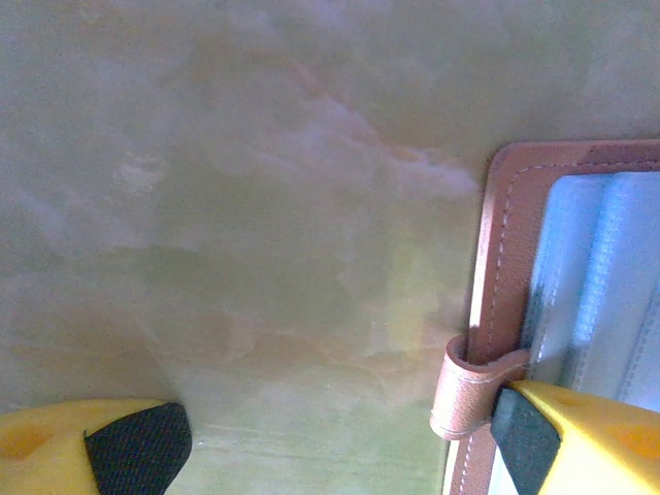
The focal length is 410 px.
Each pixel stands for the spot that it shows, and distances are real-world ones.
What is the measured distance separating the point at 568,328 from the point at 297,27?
0.239 ft

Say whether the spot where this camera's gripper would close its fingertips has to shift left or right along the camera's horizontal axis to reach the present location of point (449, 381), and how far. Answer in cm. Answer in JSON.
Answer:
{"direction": "right", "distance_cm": 2.3}

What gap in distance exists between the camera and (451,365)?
0.079 metres

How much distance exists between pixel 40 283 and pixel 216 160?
0.116ft

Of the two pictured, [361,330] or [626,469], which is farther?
[361,330]

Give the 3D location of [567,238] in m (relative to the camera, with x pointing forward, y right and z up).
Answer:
(0.072, 0.043, 0.002)

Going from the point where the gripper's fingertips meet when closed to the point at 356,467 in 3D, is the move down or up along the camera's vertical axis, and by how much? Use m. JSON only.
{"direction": "down", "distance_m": 0.021}

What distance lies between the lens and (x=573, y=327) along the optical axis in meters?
0.079

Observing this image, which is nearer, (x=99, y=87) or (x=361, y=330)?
(x=99, y=87)

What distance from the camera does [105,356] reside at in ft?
0.237

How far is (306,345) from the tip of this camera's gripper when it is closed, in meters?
0.021

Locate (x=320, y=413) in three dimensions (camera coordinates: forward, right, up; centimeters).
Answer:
(8.5, -0.2, -3.5)

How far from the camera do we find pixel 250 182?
0.064m

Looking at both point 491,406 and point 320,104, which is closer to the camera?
point 320,104

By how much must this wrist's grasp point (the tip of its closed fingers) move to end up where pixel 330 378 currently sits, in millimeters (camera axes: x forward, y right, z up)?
(-13, -1, 3)

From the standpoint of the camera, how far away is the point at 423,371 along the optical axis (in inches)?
3.35

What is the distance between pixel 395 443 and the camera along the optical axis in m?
0.092

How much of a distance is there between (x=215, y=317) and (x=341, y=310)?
0.91 inches

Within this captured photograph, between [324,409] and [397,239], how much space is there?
0.132 ft

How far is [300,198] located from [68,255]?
1.51 inches

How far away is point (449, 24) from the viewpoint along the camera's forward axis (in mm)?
60

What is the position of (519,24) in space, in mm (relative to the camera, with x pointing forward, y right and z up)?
(61, 29, 34)

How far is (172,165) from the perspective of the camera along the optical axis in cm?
6.2

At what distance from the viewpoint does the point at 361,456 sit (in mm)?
92

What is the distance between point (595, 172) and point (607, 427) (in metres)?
0.044
